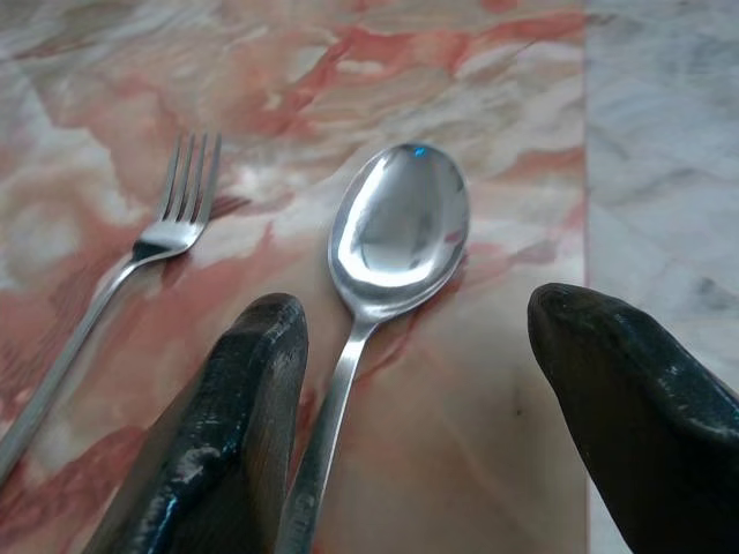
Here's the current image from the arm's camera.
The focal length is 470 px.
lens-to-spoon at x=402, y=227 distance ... 13 cm.
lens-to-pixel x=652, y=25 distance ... 21 cm.
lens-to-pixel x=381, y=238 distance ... 13 cm.
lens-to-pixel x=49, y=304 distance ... 15 cm.
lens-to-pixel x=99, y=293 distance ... 15 cm.
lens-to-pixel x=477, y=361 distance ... 12 cm.
